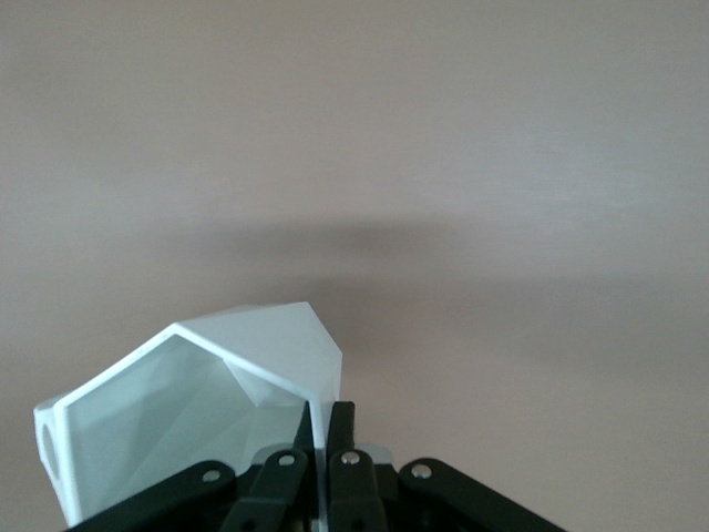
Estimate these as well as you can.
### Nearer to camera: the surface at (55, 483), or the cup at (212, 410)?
The surface at (55, 483) is the nearer one.

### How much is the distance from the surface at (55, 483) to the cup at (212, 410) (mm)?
It's about 61 millimetres.

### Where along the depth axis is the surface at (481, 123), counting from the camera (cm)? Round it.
34 centimetres from the camera.

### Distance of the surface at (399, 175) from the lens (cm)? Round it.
The depth is 36 centimetres.

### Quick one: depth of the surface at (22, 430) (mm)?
Estimated at 490 millimetres.

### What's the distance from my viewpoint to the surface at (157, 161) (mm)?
Somewhere near 408 millimetres.

